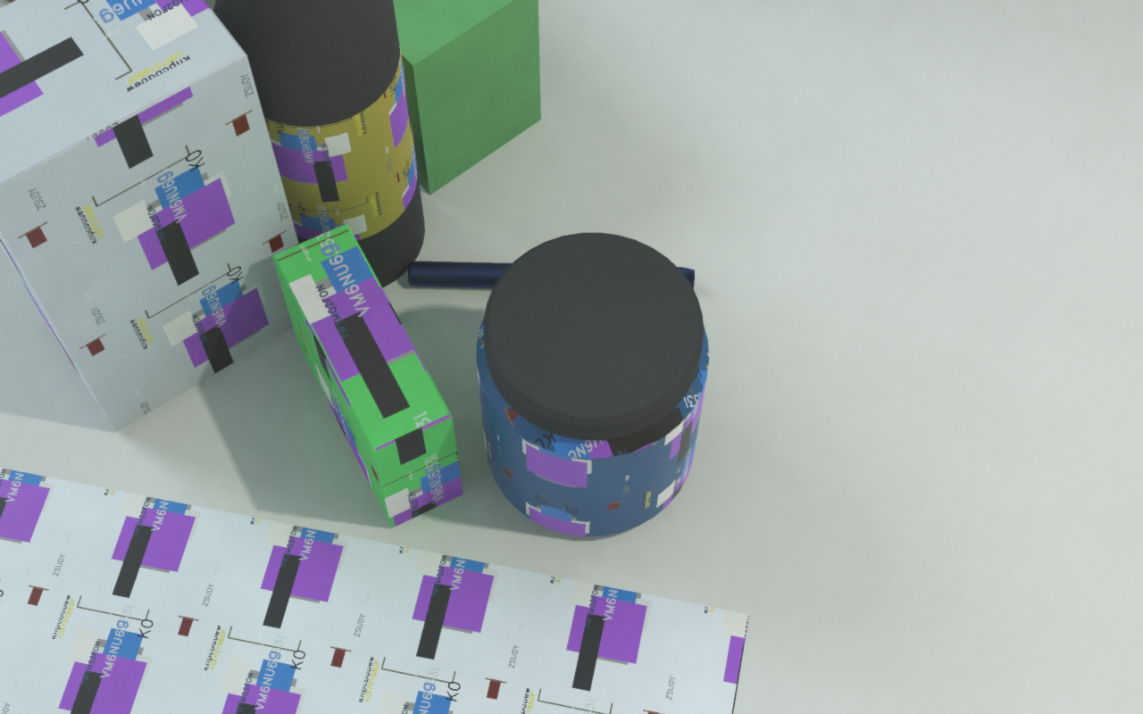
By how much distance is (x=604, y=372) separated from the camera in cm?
53.5

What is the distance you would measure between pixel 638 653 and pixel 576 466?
0.275 ft

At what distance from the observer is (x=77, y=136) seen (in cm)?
49.4

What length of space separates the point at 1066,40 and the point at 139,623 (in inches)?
17.88

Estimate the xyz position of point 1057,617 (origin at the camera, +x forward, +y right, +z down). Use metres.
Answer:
(0.598, 0.176, 0.094)

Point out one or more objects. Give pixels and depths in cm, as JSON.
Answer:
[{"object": "box", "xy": [371, 374], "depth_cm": 56.5}]

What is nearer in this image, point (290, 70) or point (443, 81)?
point (290, 70)

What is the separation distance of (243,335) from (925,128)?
11.62 inches

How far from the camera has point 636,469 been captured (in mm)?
558

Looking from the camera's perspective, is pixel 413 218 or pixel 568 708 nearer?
pixel 568 708

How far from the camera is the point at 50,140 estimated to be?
493 mm

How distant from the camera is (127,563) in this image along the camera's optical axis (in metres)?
0.607

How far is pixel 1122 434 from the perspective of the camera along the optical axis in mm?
632

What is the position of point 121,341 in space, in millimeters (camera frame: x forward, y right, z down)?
(586, -159, -6)

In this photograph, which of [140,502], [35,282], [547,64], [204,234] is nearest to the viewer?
[35,282]

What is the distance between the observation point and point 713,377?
643 millimetres

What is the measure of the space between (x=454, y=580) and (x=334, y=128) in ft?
0.555

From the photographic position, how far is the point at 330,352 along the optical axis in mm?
568
